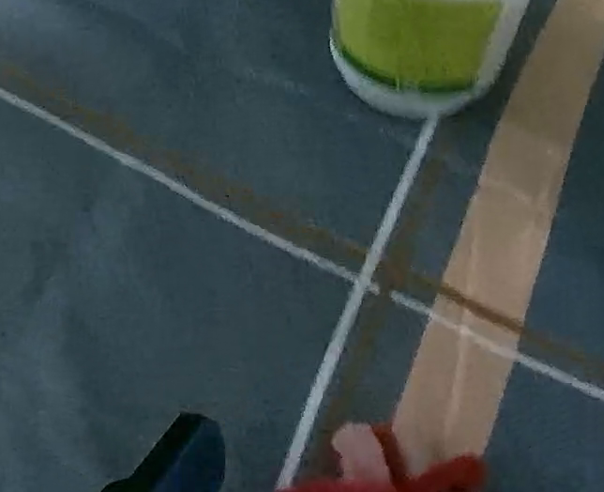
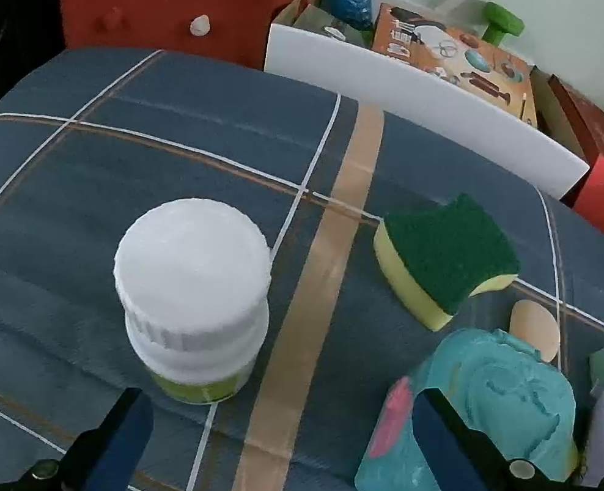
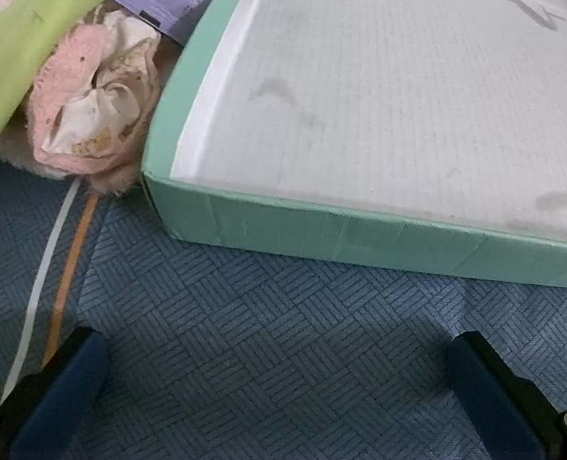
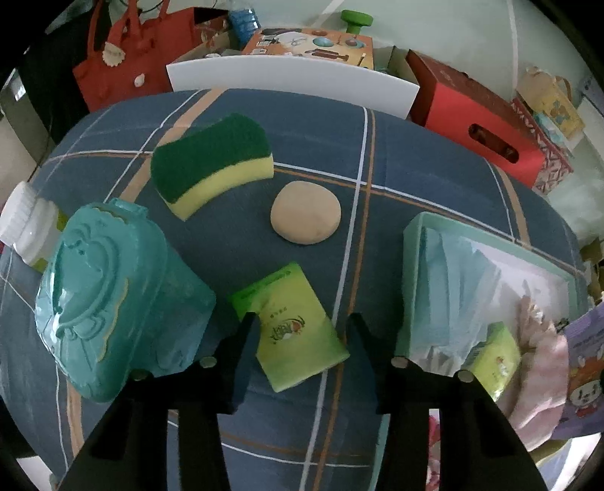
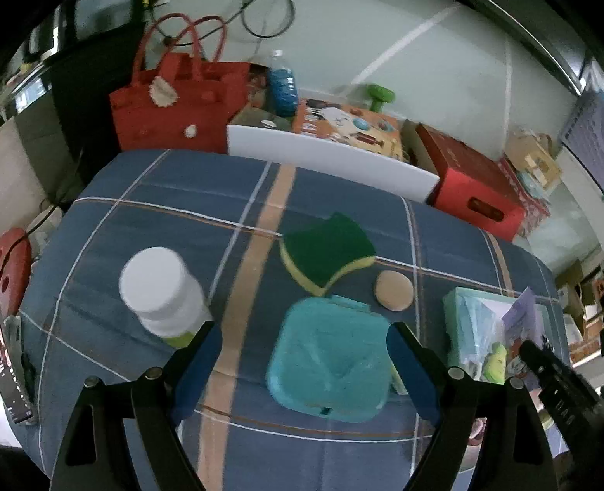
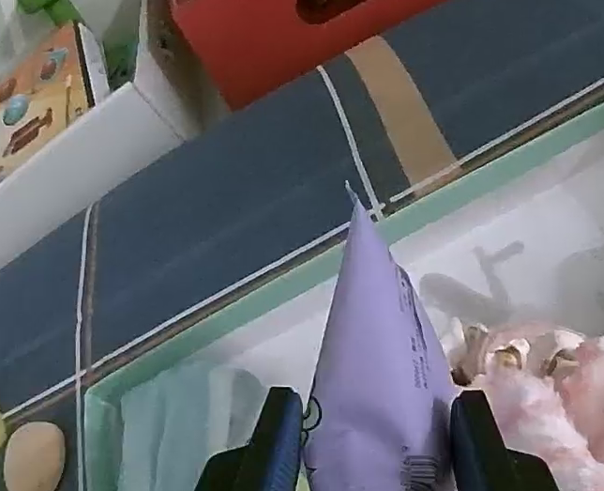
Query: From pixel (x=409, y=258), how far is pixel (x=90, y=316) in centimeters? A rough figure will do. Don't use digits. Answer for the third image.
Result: eight centimetres
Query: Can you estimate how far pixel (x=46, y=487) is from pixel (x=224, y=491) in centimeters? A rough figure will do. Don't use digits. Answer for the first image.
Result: five centimetres
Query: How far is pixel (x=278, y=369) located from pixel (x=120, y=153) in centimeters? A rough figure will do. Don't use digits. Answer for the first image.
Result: eight centimetres
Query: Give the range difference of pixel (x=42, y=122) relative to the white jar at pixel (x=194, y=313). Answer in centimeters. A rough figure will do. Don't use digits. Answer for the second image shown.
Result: fifteen centimetres
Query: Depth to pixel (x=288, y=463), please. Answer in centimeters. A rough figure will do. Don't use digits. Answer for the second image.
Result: seventeen centimetres
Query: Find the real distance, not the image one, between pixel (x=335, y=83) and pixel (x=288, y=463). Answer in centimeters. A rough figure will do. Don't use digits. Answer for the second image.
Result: thirty-six centimetres
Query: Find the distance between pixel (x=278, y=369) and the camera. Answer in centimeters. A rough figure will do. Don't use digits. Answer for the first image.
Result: fifteen centimetres
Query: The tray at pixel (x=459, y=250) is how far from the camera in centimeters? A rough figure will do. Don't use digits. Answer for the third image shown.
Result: ten centimetres
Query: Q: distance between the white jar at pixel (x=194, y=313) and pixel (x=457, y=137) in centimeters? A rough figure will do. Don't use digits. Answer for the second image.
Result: thirty-eight centimetres
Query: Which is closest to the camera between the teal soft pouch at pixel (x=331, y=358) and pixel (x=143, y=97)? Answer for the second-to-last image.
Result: the teal soft pouch at pixel (x=331, y=358)
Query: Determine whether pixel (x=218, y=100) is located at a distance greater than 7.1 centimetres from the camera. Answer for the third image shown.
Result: yes
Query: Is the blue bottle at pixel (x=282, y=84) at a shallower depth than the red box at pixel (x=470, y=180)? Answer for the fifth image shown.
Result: no
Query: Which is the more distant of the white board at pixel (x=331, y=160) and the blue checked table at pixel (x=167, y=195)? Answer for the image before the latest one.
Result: the white board
